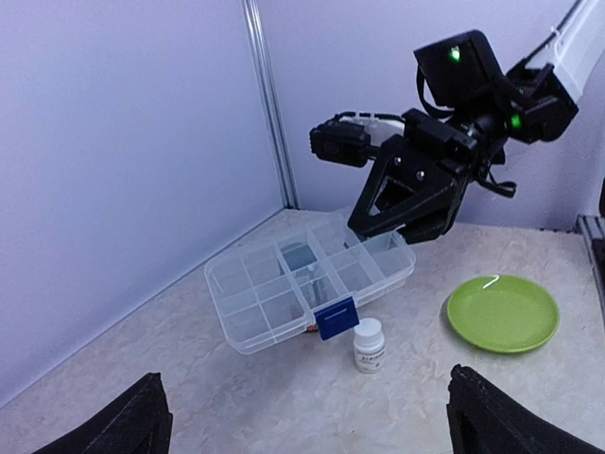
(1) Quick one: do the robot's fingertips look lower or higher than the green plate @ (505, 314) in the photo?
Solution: lower
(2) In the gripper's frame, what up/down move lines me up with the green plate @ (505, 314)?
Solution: 0.172 metres down
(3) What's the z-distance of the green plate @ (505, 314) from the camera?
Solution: 0.363 metres
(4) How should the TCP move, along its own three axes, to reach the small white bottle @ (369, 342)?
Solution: 0.067 metres to the right; 0.162 metres down; 0.177 metres forward
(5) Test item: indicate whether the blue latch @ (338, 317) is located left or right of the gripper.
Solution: right
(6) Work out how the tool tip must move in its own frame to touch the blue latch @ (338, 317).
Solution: 0.019 metres to the right; 0.042 metres down; 0.083 metres forward
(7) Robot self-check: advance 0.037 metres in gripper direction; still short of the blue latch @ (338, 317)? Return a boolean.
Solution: true
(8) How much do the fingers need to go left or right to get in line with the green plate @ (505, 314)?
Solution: 0.257 metres to the right
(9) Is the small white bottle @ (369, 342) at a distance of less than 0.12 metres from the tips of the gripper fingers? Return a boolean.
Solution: false
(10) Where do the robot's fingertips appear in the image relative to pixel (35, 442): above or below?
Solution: above
